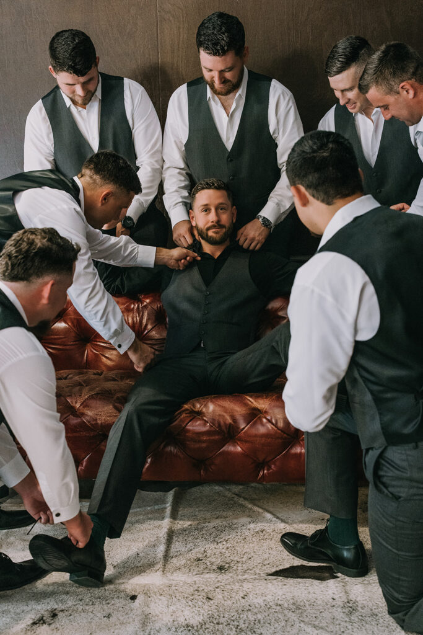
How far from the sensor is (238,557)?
6.36 ft

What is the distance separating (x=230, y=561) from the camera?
1914mm

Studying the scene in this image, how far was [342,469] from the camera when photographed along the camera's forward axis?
1.81 meters

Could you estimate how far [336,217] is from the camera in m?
1.50

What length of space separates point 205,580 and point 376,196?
73.5 inches

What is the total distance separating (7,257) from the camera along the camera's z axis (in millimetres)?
1554

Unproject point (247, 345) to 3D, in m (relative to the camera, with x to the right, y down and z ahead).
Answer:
(0.15, 0.12, 2.54)

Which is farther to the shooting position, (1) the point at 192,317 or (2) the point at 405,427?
(1) the point at 192,317

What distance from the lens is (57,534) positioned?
2.10 metres

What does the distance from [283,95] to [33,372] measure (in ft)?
6.76

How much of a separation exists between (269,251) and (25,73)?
72.0 inches

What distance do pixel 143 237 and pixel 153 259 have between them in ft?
1.38

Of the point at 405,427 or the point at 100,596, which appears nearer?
the point at 405,427

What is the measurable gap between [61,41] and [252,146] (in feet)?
3.25

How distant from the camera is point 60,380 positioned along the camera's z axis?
2.52 metres

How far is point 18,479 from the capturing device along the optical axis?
1.79 meters

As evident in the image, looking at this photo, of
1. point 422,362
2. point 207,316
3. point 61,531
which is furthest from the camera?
point 207,316

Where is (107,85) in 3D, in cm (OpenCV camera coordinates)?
(-52, -116, 306)

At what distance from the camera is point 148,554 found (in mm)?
1972

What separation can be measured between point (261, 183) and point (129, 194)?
0.92 meters

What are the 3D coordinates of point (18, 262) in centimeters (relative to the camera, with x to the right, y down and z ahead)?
(-48, -14, 154)

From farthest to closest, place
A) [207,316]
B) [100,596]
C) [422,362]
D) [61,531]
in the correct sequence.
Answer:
[207,316], [61,531], [100,596], [422,362]

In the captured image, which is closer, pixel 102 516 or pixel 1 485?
pixel 102 516
